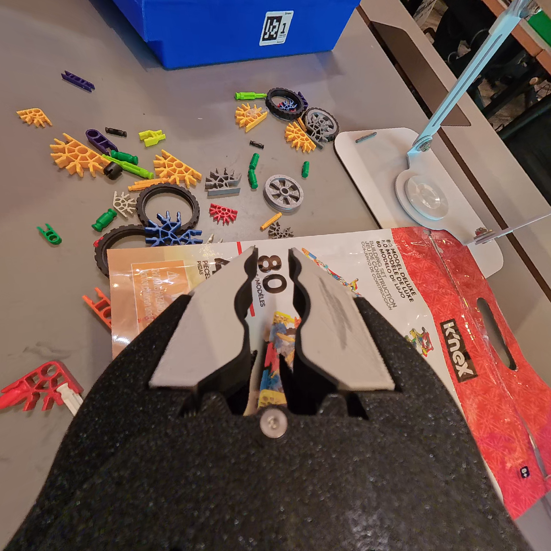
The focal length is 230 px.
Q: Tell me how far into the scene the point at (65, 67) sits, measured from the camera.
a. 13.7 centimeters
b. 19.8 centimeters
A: b. 19.8 centimeters
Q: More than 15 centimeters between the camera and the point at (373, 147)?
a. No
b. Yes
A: b. Yes
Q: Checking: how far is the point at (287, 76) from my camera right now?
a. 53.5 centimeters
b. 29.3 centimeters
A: b. 29.3 centimeters
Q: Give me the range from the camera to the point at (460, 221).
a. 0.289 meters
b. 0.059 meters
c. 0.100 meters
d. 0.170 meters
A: a. 0.289 meters
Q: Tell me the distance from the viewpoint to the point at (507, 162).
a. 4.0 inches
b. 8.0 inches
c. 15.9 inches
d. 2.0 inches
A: c. 15.9 inches
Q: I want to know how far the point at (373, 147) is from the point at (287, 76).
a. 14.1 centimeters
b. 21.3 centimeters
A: a. 14.1 centimeters
